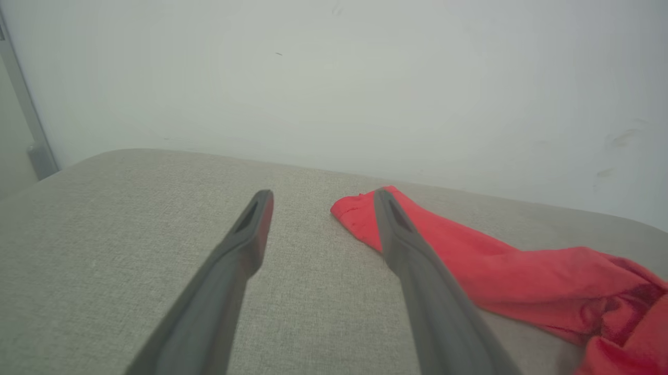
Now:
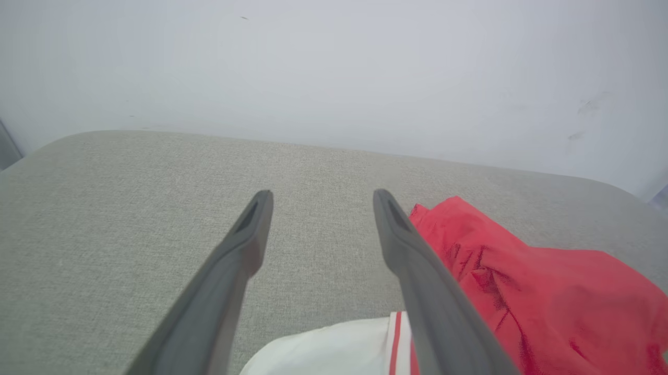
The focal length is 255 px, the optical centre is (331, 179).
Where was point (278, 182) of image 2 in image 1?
[305, 201]
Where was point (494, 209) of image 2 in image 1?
[524, 240]
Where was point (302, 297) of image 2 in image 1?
[330, 315]
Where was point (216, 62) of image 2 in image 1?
[250, 92]
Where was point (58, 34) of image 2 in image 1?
[110, 61]
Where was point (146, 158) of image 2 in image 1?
[180, 173]
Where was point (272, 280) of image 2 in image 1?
[299, 295]
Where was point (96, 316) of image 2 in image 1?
[123, 318]
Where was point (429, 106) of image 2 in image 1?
[451, 139]
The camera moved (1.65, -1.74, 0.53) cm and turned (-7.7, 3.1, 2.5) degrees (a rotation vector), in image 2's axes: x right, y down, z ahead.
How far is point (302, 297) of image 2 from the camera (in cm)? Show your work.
Same point in image 1: (330, 315)
Lens distortion: small
With the camera's turn undone = (330, 315) rotated by (7.7, -3.1, -2.5) degrees = (322, 274)
Parallax in y = 274 - 297 = -23 px
Pixels from centre = 274 - 179 = 95 px
Depth = (focal length * move down - pixels from centre * move ahead) / parallax = (255 * (-1.74) - 95 * 0.53) / (-23) = (-443.7 - 50.35) / (-23) = -494.05 / (-23) = 21.5 cm
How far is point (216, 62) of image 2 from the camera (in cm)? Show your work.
Same point in image 1: (250, 92)
Lens distortion: small
With the camera's turn undone = (250, 92) rotated by (7.7, -3.1, -2.5) degrees = (224, 54)
Parallax in x = 224 - 216 = 8 px, too small to triangulate
Depth: about 52.0 cm
